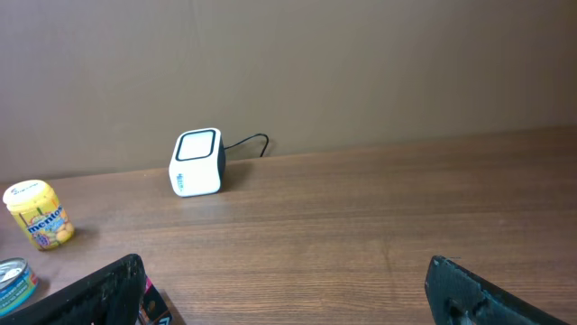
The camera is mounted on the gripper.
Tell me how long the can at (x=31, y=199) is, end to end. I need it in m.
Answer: 0.109 meters
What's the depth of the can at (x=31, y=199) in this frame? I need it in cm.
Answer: 41.9 centimeters
